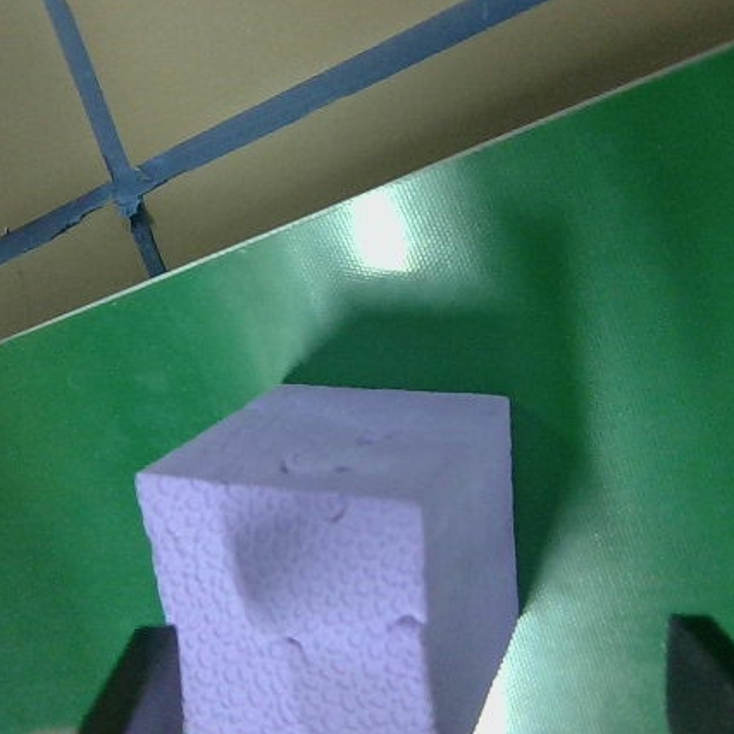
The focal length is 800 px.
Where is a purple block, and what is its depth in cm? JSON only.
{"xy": [338, 584], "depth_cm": 15.0}
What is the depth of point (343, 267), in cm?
18.8
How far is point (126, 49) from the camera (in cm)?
27.8
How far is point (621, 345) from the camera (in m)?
0.167
